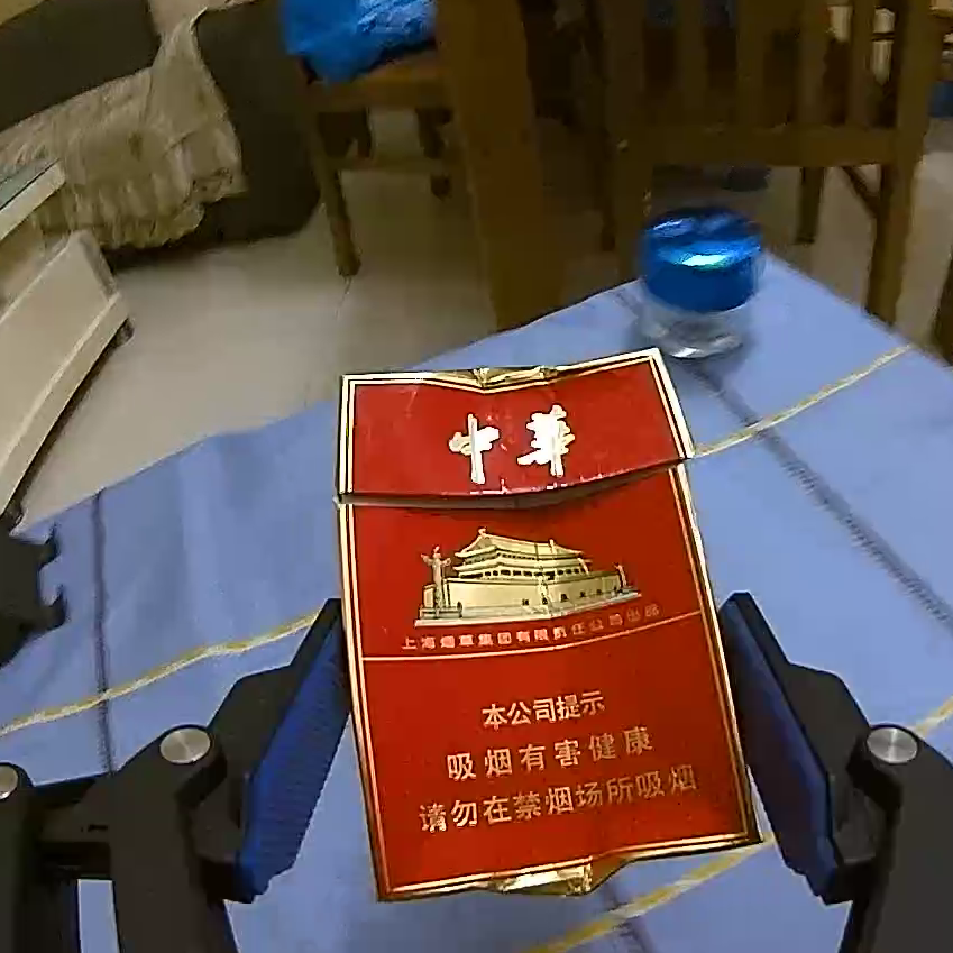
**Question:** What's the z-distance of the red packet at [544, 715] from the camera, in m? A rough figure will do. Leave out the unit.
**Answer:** 0.10

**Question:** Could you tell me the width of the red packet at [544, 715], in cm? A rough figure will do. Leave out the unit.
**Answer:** 6

